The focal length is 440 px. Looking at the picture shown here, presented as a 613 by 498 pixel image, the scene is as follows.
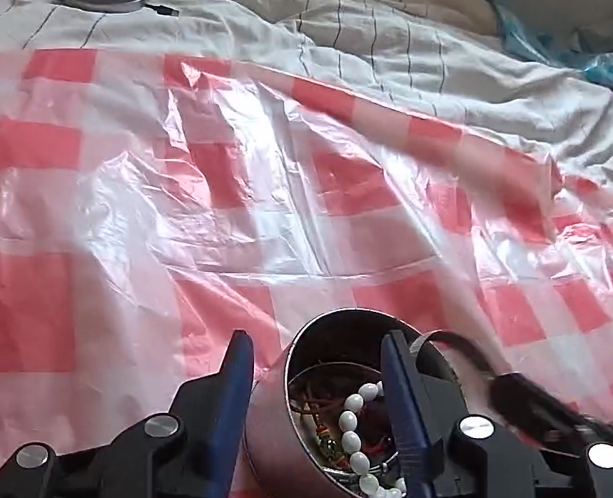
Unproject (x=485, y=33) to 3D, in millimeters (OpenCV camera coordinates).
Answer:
(384, -459, 809)

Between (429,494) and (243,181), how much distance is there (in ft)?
0.801

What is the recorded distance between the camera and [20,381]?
0.151 metres

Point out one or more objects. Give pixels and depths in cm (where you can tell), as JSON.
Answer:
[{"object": "white bead bracelet", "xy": [360, 434]}, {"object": "red-checked plastic sheet", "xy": [30, 211], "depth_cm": 18.6}, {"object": "round metal tin", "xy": [272, 454], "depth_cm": 16.4}, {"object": "white striped duvet", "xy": [316, 25], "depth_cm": 53.9}]

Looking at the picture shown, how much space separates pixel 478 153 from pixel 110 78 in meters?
0.345

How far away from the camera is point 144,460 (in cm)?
6.9

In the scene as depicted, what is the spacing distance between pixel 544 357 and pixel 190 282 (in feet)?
0.829

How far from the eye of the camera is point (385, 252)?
29.5 cm

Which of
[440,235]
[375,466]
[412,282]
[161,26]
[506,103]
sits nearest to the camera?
[375,466]

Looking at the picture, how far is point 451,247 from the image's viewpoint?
0.332 metres

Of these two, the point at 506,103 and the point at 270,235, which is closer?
the point at 270,235

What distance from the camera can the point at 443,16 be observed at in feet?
2.427

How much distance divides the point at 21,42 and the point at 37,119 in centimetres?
13.5

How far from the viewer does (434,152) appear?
15.78 inches

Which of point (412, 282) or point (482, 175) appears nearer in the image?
point (412, 282)

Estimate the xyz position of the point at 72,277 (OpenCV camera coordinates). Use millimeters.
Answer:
(-106, 14, 180)

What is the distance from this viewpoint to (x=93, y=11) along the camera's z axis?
1.163 feet

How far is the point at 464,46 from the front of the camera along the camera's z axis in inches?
24.29
